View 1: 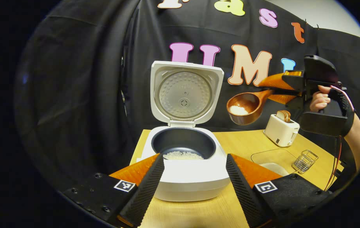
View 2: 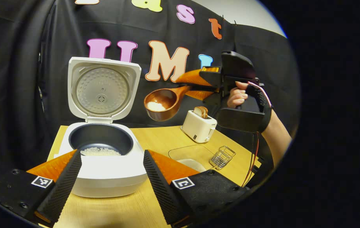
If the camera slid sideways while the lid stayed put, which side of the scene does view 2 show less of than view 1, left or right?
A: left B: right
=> A
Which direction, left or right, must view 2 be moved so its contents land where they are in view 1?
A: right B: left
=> A
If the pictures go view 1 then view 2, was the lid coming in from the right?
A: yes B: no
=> A
